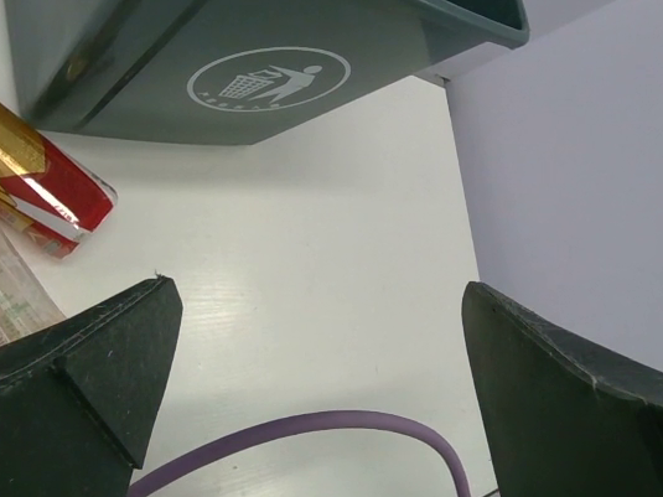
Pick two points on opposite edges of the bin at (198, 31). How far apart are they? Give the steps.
Real size ≈ 43.2 cm
Edge pixels: (10, 35), (527, 35)
Size in the image = 527 - 10 = 517 px
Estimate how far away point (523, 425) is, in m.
0.098
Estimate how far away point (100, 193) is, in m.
0.442
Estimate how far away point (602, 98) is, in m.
0.874
